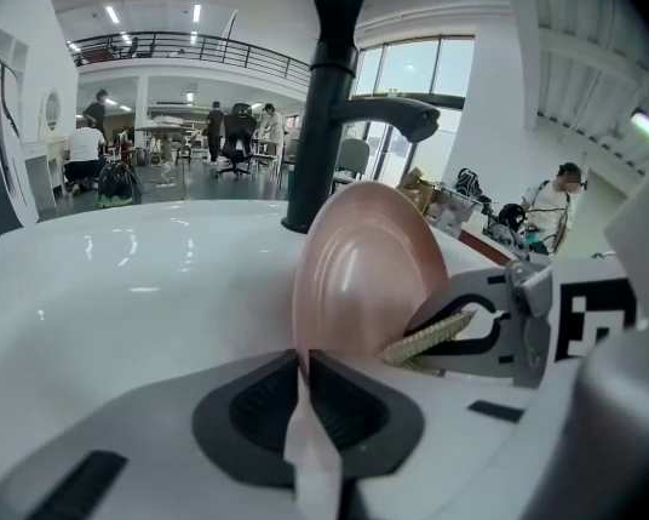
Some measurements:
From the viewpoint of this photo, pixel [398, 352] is 0.15 meters away.
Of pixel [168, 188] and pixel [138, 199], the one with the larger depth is pixel [168, 188].
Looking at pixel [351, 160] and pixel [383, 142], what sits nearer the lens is pixel [351, 160].
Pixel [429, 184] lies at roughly 3.02 meters from the camera.
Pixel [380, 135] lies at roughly 4.13 meters from the camera.
